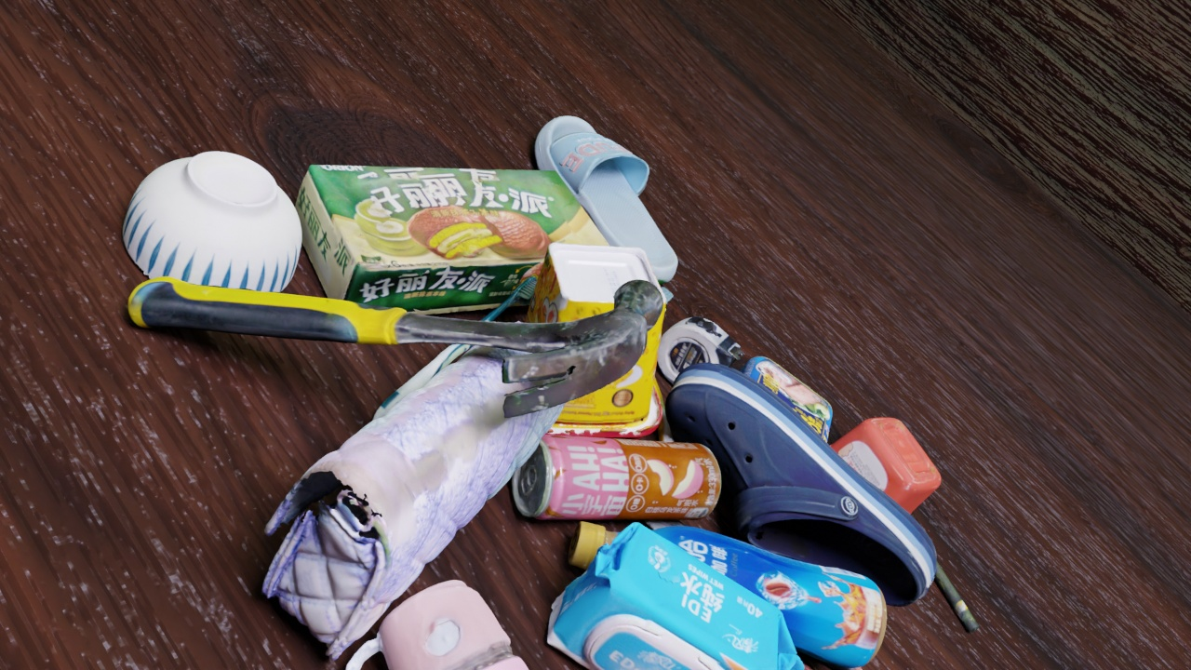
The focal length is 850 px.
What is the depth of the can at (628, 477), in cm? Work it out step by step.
Endpoints: (511, 477), (720, 483)
True size ≈ 14.9 cm
Size in the image = √((720 − 511)² + (483 − 477)²) = 209 px
Distance from the camera = focal length × true size / size in the image = 850 × 14.9 / 209 = 60.6 cm
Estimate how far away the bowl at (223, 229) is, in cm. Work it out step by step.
Endpoints: (122, 225), (301, 226)
True size ≈ 12.5 cm
Size in the image = √((301 − 122)² + (226 − 225)²) = 179 px
Distance from the camera = focal length × true size / size in the image = 850 × 12.5 / 179 = 59.4 cm
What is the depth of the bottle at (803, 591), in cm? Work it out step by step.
Endpoints: (581, 523), (884, 635)
True size ≈ 22.3 cm
Size in the image = √((884 − 581)² + (635 − 523)²) = 323 px
Distance from the camera = focal length × true size / size in the image = 850 × 22.3 / 323 = 58.7 cm
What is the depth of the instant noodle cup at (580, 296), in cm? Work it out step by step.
Endpoints: (596, 245), (596, 436)
True size ≈ 14.3 cm
Size in the image = 436 − 245 = 191 px
Distance from the camera = focal length × true size / size in the image = 850 × 14.3 / 191 = 63.6 cm
